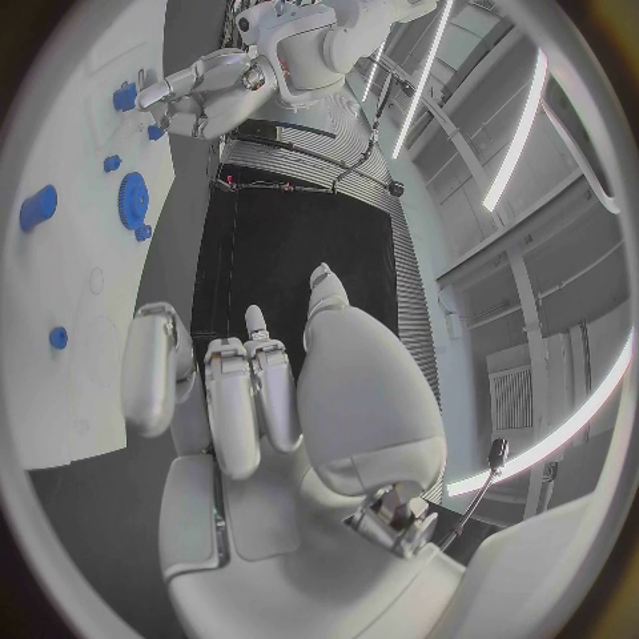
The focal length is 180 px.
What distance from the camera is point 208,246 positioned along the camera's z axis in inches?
30.66

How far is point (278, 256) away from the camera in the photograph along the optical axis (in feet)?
3.05

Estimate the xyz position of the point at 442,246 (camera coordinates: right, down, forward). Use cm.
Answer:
(179.4, -81.1, 205.4)

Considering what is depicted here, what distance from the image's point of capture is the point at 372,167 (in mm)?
1802

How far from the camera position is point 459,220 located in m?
1.98

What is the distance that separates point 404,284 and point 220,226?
144.9 cm

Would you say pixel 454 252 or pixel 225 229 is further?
pixel 454 252

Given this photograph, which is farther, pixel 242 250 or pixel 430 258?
pixel 430 258

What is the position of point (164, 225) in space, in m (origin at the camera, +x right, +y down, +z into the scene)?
(-0.287, -0.144, 0.257)

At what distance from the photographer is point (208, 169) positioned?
1.563ft

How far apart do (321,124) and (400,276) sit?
121.1 centimetres

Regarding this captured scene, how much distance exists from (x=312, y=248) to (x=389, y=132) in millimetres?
3137

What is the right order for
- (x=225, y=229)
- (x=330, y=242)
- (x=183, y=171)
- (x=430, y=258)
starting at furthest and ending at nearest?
(x=430, y=258) → (x=330, y=242) → (x=225, y=229) → (x=183, y=171)

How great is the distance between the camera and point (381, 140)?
7.182 ft

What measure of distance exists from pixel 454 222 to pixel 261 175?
2.74 meters

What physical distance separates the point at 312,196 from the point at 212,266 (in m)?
0.71

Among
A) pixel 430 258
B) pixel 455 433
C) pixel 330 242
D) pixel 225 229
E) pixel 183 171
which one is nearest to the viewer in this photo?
pixel 183 171

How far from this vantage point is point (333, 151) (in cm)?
149.1

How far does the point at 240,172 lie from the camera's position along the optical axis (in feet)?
2.74

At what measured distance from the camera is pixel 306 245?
1012 millimetres

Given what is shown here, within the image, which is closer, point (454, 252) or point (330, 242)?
point (330, 242)

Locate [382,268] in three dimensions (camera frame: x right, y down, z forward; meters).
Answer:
(0.522, -0.311, 1.285)

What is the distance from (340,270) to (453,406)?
66.17 inches
